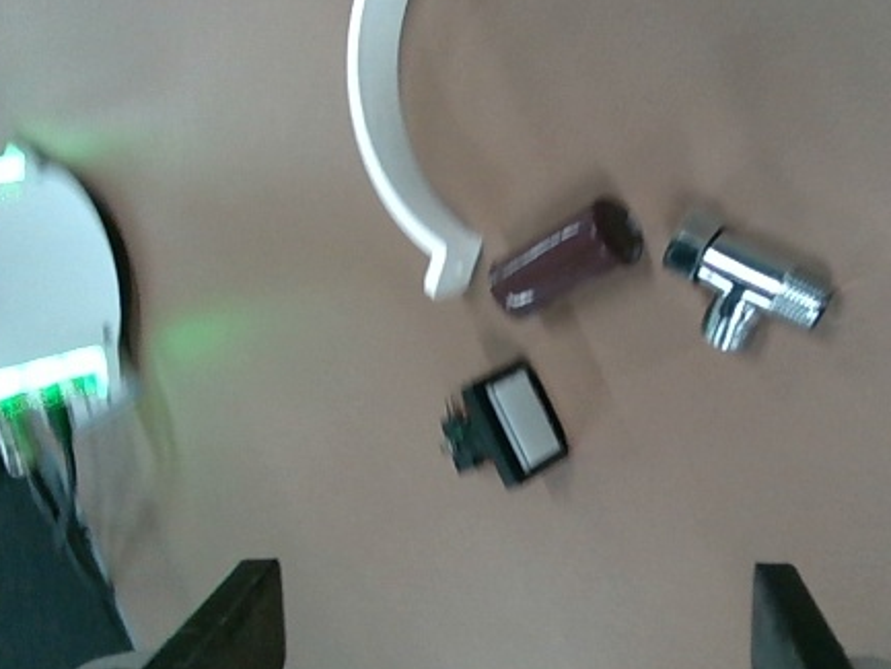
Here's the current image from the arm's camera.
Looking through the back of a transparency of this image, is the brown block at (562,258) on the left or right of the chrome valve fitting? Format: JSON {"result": "right"}
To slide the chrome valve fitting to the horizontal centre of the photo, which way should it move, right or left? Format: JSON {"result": "left"}
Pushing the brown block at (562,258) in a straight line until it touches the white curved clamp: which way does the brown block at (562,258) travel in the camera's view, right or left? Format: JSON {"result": "left"}
